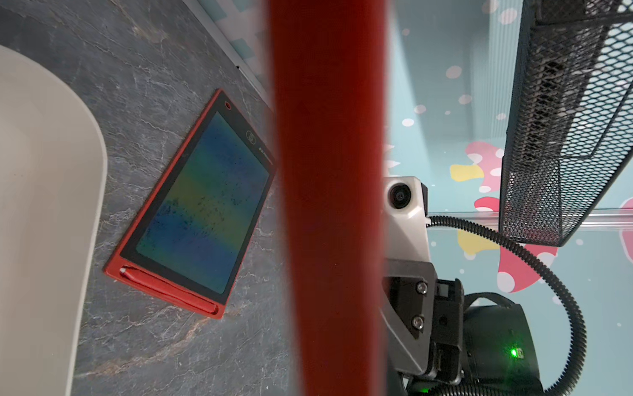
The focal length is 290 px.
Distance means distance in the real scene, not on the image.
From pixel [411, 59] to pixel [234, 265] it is 36.5 centimeters.
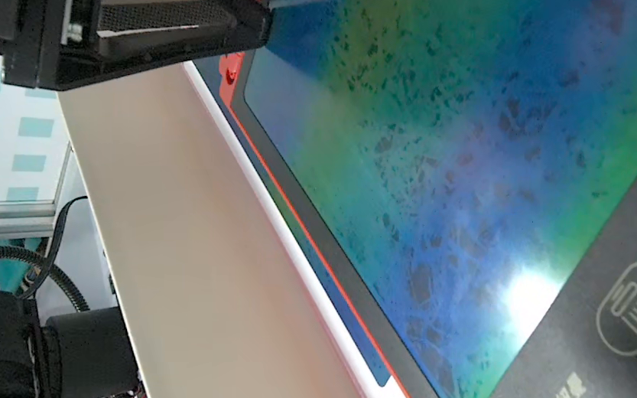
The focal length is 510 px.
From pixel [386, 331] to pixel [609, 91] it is 9.8 centimeters.
